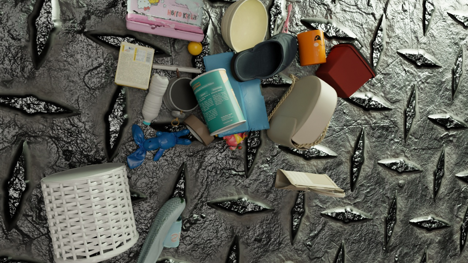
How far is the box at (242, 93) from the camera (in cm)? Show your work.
Endpoints: (227, 52), (243, 132)
Actual size: about 23.0 cm
Size in pixels = sqrt((243 - 227)^2 + (132 - 52)^2) = 82 px
Focal length: about 340 px
Distance = focal length * actual size / size in pixels = 340 * 23.0 / 82 = 95.4 cm
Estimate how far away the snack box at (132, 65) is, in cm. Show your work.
Endpoints: (137, 45), (130, 87)
Actual size: about 10.9 cm
Size in pixels = sqrt((137 - 130)^2 + (87 - 45)^2) = 43 px
Distance = focal length * actual size / size in pixels = 340 * 10.9 / 43 = 86.2 cm
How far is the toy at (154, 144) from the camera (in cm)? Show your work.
Endpoints: (134, 142), (191, 142)
Actual size: about 15.1 cm
Size in pixels = 191 - 134 = 57 px
Distance = focal length * actual size / size in pixels = 340 * 15.1 / 57 = 90.1 cm
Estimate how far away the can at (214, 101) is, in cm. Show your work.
Endpoints: (205, 72), (228, 130)
Actual size: about 16.1 cm
Size in pixels = sqrt((228 - 205)^2 + (130 - 72)^2) = 62 px
Distance = focal length * actual size / size in pixels = 340 * 16.1 / 62 = 88.3 cm
